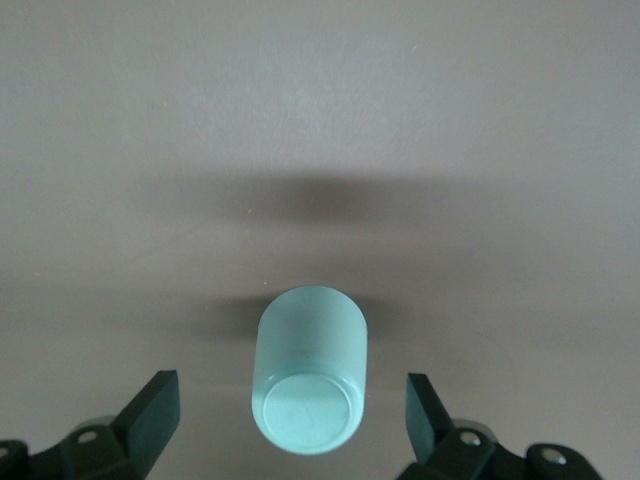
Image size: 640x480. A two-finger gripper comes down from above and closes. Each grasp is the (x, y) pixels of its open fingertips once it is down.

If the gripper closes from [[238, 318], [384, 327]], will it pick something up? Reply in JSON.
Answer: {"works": false, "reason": "slips"}

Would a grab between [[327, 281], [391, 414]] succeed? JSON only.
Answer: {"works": false, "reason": "slips"}

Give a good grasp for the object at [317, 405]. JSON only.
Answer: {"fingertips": [[239, 364], [380, 370]]}

